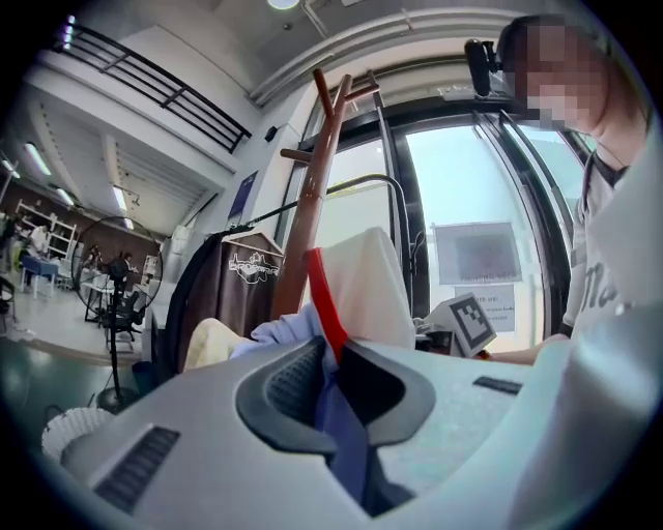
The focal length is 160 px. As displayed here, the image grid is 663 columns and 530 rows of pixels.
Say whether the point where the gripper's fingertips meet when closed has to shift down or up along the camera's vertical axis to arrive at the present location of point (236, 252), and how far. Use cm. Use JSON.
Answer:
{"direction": "up", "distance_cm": 10.2}

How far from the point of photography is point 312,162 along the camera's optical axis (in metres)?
0.22

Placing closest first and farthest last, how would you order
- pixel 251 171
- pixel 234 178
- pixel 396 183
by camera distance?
1. pixel 396 183
2. pixel 251 171
3. pixel 234 178

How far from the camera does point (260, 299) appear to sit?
0.78 metres

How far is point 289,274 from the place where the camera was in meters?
0.18

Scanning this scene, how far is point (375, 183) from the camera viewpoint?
3.366ft

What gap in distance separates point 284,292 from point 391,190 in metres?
0.87

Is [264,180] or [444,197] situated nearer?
[444,197]

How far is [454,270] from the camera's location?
2.048ft

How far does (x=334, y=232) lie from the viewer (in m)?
1.09

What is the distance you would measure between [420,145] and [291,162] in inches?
46.87

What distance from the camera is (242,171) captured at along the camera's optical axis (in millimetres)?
1579

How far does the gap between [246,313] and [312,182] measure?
68.8 cm

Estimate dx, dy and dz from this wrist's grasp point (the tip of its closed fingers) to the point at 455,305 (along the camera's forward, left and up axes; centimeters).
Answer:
(3.6, -13.5, 0.4)

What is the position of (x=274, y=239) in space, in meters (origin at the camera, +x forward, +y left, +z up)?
(1.241, 0.447, 0.185)

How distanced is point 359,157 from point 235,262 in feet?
4.12

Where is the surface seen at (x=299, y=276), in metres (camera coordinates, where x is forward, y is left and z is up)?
(0.180, 0.033, -0.017)

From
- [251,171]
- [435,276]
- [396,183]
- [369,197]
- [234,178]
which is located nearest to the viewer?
[396,183]

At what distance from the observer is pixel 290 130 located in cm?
141.1

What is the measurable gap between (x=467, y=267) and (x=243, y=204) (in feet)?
5.18

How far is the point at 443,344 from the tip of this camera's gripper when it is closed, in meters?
0.12

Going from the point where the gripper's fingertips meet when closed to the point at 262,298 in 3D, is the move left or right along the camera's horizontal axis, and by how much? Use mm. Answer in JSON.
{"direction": "left", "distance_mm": 360}

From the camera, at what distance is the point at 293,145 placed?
4.796 ft

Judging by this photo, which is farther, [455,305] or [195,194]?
[195,194]

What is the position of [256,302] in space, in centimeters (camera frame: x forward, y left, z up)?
(75.4, 37.1, -21.0)

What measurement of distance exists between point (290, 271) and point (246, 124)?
3511 mm

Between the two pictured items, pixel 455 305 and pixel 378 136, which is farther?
pixel 378 136
